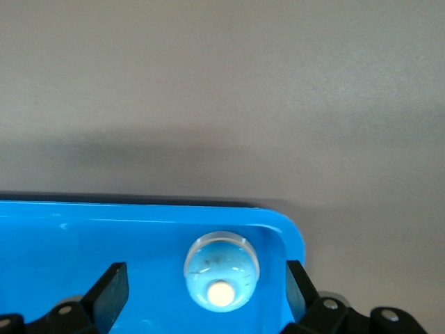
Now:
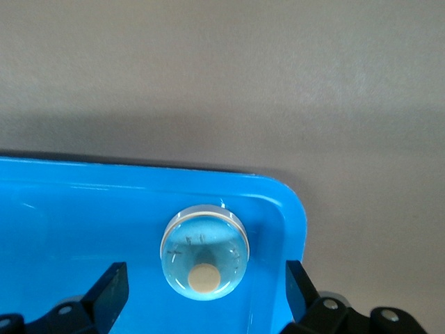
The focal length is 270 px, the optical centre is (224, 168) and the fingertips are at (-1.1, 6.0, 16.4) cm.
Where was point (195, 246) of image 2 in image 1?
[212, 267]
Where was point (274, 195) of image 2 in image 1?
[275, 224]
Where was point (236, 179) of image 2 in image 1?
[242, 212]
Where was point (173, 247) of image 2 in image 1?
[194, 268]
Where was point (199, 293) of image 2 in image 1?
[218, 306]
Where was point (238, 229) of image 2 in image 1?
[248, 251]
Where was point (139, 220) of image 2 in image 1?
[165, 245]
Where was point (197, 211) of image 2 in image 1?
[214, 237]
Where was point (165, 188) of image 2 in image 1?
[186, 221]
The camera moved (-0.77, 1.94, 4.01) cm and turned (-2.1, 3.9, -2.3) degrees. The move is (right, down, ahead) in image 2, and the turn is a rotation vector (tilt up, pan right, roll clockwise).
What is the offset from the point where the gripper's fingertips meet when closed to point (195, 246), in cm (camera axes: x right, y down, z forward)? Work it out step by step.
Same point in image 1: (212, 267)
Lens distortion: small
Corrected for the turn = (212, 267) rotated by (2.1, -3.9, 2.3) degrees = (190, 256)
Parallax in y = 256 - 246 = 10 px
Pixels from centre = 256 - 168 = 88 px
Depth = (focal length * move down - pixels from centre * move ahead) / parallax = (270 * 1.94 - 88 * 4.01) / 10 = (523.8 - 352.88) / 10 = 170.92 / 10 = 17.1 cm
Right of the camera = (x - centre x) * depth / focal length = (195 - 224) * 17.1 / 270 = -1.8 cm
Down from the camera = (y - centre y) * depth / focal length = (246 - 168) * 17.1 / 270 = 4.9 cm
From the fingertips = (right, down, depth) - fingertips = (-1.8, 4.9, 17.1) - (-1.1, 6.0, 16.4) = (-0.7, -1.1, 0.7) cm
Between the fingers? maybe
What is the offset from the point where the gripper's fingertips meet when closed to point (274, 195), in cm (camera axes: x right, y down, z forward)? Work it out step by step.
Same point in image 1: (275, 224)
Lens distortion: small
Corrected for the turn = (275, 224) rotated by (2.1, -3.9, 2.3) degrees = (254, 215)
Parallax in x = 254 - 274 = -20 px
Pixels from centre = 254 - 224 = 30 px
Depth = (focal length * move right - pixels from centre * move ahead) / parallax = (270 * (-0.77) - 30 * 4.01) / (-20) = (-207.9 - 120.3) / (-20) = -328.2 / (-20) = 16.4 cm
Right of the camera = (x - centre x) * depth / focal length = (274 - 224) * 16.4 / 270 = 3.0 cm
Down from the camera = (y - centre y) * depth / focal length = (195 - 168) * 16.4 / 270 = 1.6 cm
From the fingertips = (right, down, depth) - fingertips = (3.0, 1.6, 16.4) - (-1.1, 6.0, 16.4) = (4.1, -4.4, 0.0) cm
Between the fingers? no
